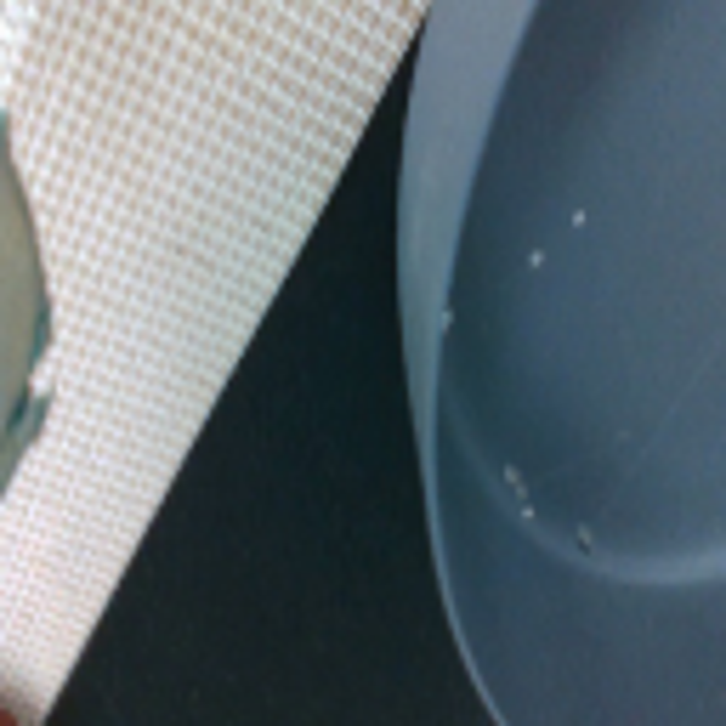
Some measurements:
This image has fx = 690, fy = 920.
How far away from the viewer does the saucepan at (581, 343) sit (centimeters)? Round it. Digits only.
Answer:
11
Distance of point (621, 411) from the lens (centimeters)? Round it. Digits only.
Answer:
12
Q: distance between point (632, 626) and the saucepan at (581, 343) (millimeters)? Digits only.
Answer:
43
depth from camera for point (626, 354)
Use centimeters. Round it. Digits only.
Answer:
11
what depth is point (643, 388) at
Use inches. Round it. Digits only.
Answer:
5
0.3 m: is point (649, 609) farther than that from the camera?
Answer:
No
